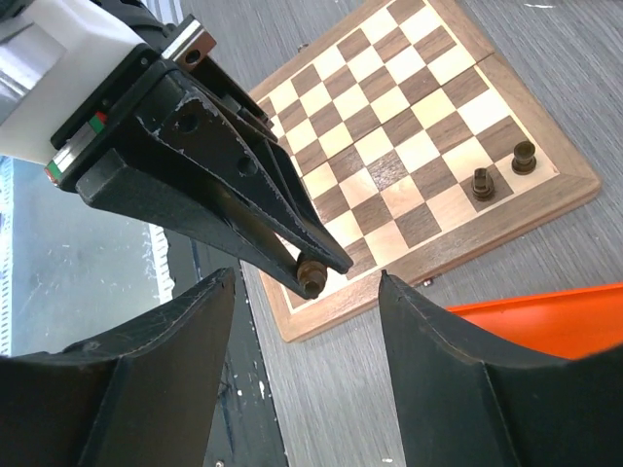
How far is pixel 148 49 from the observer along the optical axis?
12.7 cm

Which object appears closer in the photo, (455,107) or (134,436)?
(134,436)

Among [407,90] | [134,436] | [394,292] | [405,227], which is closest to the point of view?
[134,436]

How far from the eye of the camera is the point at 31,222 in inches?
26.15

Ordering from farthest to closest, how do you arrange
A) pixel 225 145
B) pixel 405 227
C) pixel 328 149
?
pixel 328 149
pixel 405 227
pixel 225 145

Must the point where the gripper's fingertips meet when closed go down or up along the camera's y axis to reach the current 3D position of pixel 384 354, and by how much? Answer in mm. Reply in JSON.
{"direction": "down", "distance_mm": 89}

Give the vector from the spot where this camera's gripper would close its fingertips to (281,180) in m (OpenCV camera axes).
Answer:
(-0.013, -0.044, 0.039)

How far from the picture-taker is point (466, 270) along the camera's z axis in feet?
1.048

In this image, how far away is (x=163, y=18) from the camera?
0.583 meters

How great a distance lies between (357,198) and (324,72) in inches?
5.95

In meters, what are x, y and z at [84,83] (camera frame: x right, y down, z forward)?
(-0.074, -0.049, 0.123)

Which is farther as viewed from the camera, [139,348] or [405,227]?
[405,227]

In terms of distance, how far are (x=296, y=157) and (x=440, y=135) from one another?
0.144 metres

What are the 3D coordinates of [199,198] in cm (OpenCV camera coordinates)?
(-4.8, -1.4, 15.9)

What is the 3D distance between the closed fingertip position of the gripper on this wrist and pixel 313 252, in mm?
37

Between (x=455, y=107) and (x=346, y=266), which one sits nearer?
(x=346, y=266)

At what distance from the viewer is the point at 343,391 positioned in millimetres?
346

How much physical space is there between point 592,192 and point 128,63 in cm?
30.0

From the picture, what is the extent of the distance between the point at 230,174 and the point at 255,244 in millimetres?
38

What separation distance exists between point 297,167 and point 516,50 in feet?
0.748

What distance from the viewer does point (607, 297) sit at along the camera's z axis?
266 millimetres

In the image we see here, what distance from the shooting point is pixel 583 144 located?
0.299 meters

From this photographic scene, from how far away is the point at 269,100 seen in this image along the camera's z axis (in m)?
0.432

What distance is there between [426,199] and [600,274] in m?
0.136

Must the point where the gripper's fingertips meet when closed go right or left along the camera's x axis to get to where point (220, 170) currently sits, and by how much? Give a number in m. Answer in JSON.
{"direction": "left", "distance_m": 0.034}

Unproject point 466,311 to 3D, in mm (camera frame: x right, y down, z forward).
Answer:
(116, 59, 287)

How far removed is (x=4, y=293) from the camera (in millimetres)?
653
